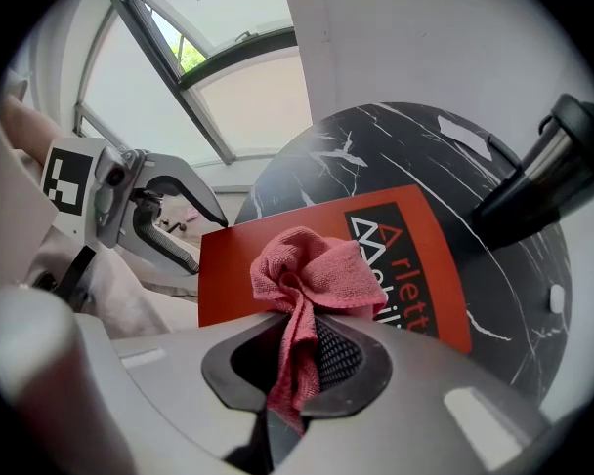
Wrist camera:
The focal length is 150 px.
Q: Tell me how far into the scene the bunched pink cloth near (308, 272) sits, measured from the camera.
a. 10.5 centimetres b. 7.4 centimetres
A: a
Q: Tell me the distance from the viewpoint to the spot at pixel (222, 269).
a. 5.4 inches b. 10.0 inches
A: a
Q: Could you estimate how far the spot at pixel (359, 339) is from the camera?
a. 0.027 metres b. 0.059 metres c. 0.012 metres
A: b
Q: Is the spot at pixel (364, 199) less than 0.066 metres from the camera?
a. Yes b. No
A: b
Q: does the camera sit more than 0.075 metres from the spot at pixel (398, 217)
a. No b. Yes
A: b
